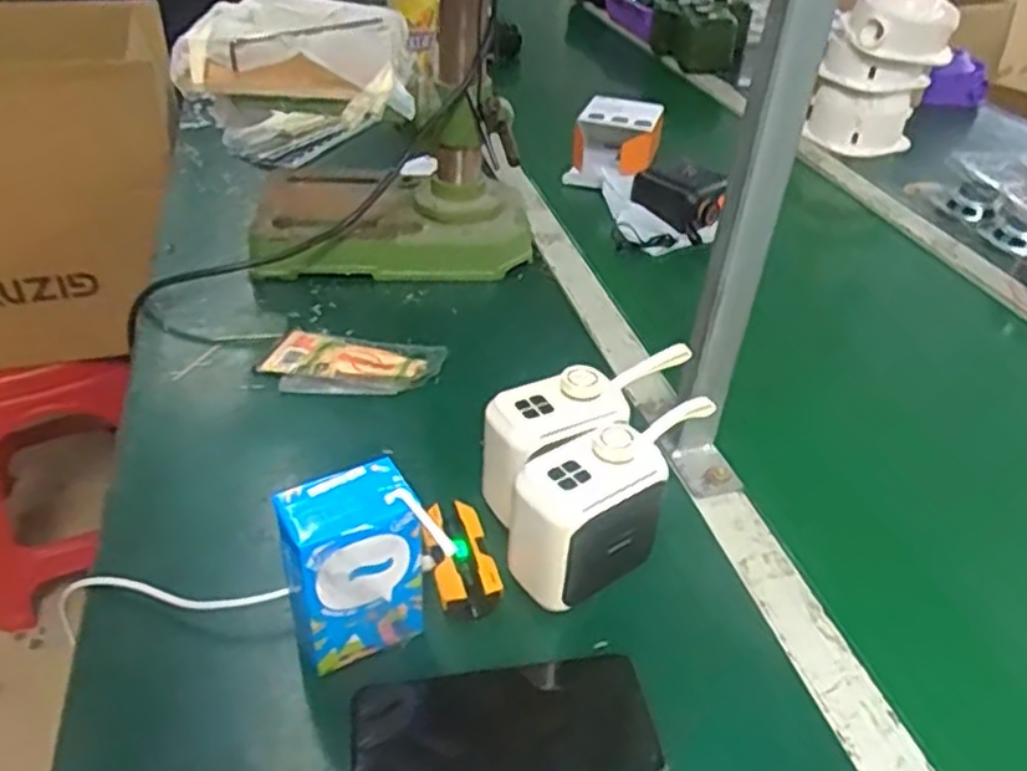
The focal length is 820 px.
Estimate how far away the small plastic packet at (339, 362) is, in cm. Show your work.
Opposite edges: (267, 355), (434, 375)
Actual size ~ 14.1 cm
Apparent size = sqrt((434 - 267)**2 + (375 - 355)**2) = 168 px
Distance = focal length * actual size / apparent size = 820 * 14.1 / 168 = 68.8 cm
